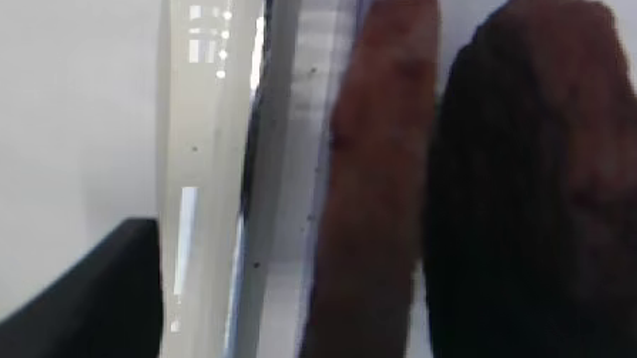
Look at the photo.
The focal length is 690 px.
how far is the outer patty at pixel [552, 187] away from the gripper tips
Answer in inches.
1.8
